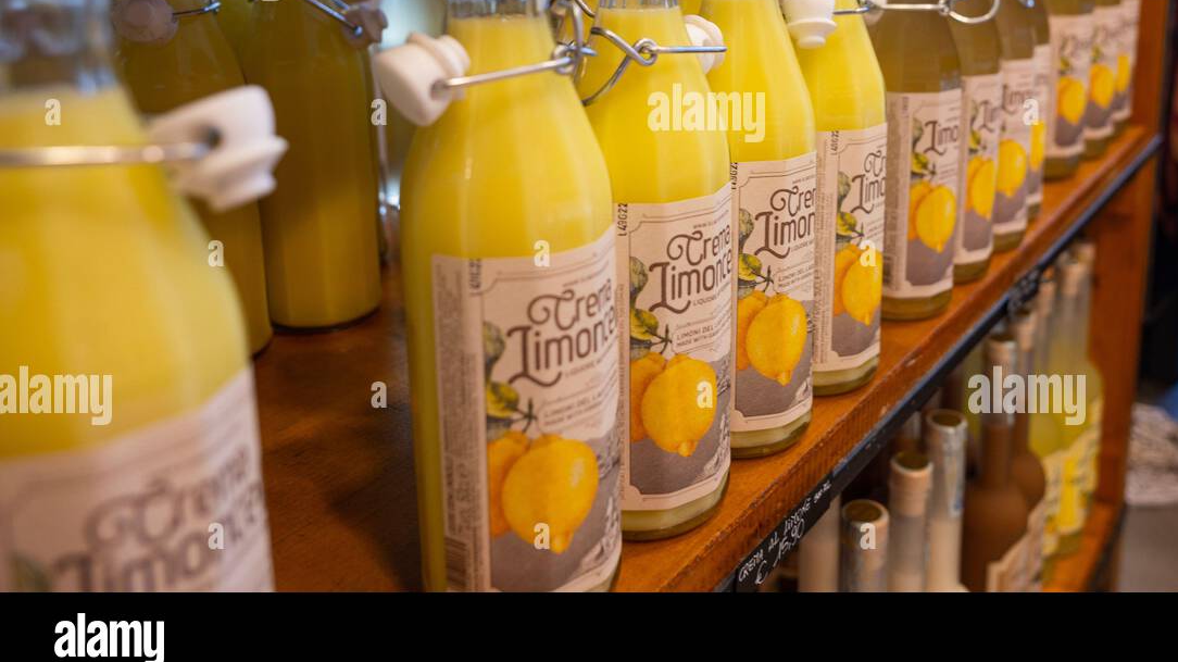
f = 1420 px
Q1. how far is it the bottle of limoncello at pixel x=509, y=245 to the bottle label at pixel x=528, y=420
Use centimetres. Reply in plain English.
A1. Measured in 3D, the distance from the bottle of limoncello at pixel x=509, y=245 to the bottle label at pixel x=528, y=420 is 6.5cm.

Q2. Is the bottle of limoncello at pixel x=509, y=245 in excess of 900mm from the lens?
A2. No

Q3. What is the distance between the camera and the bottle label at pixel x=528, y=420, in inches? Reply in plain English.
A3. The bottle label at pixel x=528, y=420 appears at a camera distance of 20.0in.

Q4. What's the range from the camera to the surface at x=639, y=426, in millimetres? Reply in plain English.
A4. The surface at x=639, y=426 sits 585mm from the camera.

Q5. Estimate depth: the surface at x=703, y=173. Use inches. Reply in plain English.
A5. The surface at x=703, y=173 is at a depth of 22.6in.

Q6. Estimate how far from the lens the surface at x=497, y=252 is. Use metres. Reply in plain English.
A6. The surface at x=497, y=252 has a depth from the camera of 0.495m.

